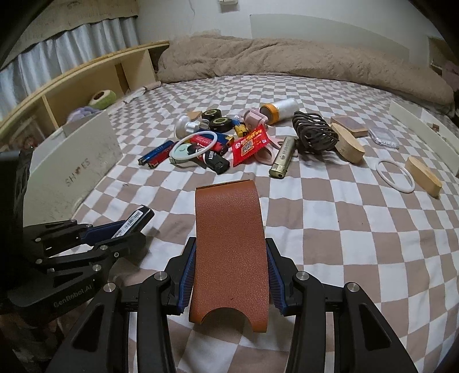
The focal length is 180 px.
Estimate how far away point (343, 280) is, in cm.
11.7
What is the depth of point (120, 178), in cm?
27.7
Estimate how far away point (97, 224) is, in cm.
20.1
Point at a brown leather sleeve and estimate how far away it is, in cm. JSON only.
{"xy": [231, 260], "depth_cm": 9.8}
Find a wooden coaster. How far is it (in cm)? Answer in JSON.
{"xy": [354, 127], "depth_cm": 27.7}
